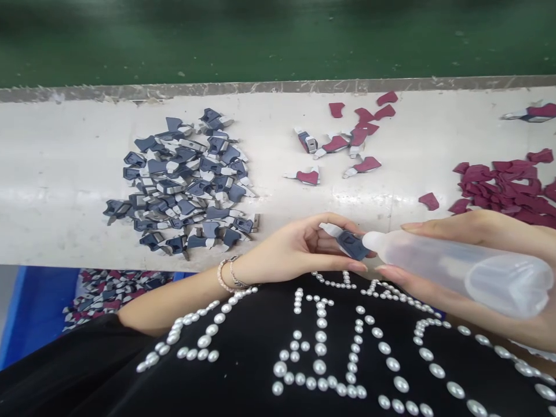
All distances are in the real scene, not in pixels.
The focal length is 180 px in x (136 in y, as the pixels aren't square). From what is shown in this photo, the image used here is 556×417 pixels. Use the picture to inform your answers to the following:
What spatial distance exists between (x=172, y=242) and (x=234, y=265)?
0.177 meters

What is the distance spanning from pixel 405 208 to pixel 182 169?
0.361m

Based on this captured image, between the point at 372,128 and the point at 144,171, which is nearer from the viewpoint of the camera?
the point at 372,128

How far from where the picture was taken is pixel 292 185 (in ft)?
0.987

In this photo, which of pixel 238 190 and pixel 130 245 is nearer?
pixel 238 190

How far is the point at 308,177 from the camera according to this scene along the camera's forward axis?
0.920 feet

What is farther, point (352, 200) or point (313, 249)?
point (352, 200)

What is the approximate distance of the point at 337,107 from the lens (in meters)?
0.282

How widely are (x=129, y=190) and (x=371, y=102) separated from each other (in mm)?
473

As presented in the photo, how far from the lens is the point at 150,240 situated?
32.6 centimetres

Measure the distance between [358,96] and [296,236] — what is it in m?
0.318

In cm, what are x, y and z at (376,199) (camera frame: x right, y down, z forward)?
(16.1, -2.0, 28.3)

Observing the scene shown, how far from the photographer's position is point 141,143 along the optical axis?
318 mm

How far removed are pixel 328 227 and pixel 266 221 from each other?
148 millimetres

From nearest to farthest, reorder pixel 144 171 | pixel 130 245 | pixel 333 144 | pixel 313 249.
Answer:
pixel 313 249 < pixel 333 144 < pixel 144 171 < pixel 130 245

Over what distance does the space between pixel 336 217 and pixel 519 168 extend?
325 mm

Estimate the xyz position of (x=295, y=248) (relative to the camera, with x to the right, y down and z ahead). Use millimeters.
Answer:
(19, 53, 181)

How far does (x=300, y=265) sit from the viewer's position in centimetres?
17.3

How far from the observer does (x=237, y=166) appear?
30.0cm

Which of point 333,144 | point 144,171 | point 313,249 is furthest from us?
point 144,171

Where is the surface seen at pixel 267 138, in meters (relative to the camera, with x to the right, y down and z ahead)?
(-0.016, -0.158, 0.305)

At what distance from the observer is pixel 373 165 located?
26.5 centimetres

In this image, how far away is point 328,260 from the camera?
0.563ft
